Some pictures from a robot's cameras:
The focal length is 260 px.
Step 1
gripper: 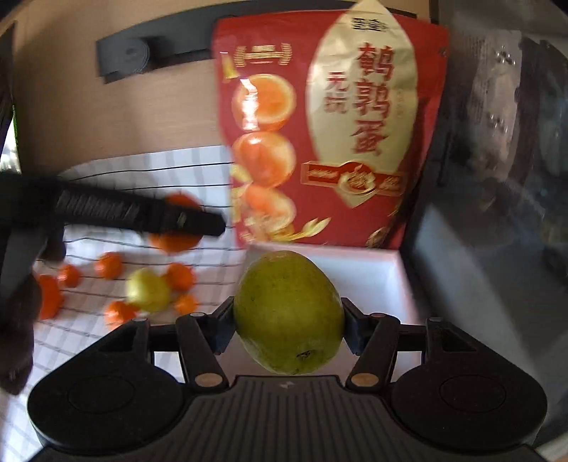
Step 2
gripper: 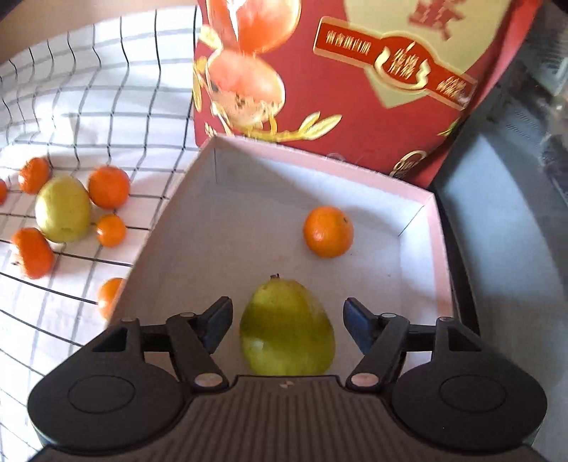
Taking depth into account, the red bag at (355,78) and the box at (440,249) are 137 millimeters apart.
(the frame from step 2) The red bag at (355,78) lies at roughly 152 millimeters from the camera.
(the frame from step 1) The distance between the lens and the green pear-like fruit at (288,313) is 100 millimeters.
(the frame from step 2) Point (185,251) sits 202 millimeters from the camera.
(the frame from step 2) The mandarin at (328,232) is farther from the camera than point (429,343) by 124 millimeters.
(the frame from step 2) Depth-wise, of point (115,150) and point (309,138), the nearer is point (309,138).
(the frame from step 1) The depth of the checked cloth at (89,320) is 304 millimeters.
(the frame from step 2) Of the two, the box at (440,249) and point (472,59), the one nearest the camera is point (472,59).
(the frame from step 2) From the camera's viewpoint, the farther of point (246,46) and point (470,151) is point (470,151).
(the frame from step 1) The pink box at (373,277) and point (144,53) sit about 458 millimeters from each other.
